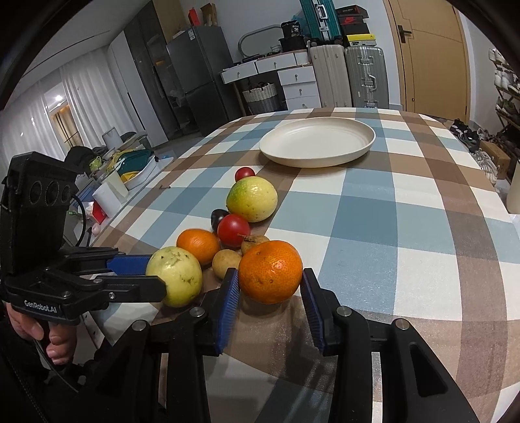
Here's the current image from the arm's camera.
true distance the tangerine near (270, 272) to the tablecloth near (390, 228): 13.4 centimeters
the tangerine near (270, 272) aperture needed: 3.7 centimeters
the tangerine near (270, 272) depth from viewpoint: 10.5 centimeters
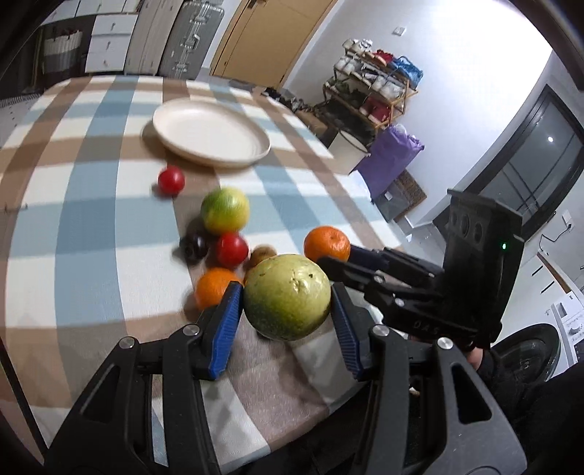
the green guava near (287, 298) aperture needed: 4.4 centimeters
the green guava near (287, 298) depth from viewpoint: 9.9 centimeters
